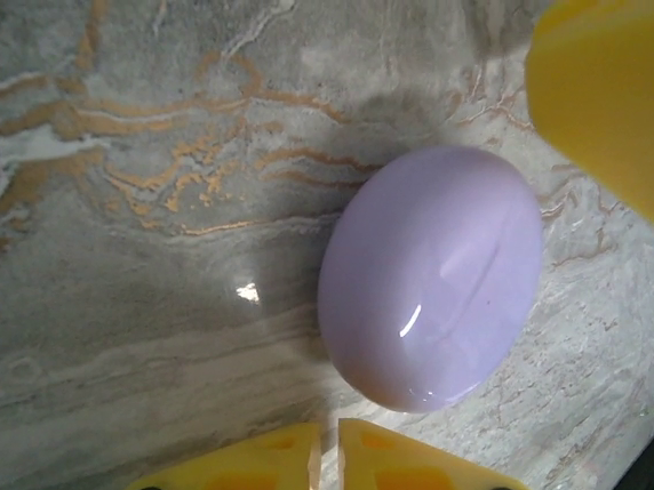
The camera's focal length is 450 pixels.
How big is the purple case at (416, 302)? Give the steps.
True size ~ 4.6 cm
Edge pixels: (373, 401), (484, 151)
Size in the image = sqrt((484 - 373)**2 + (401 - 151)**2) = 274 px
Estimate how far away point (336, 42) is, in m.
0.069
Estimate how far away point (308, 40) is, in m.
0.066
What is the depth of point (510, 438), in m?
0.155
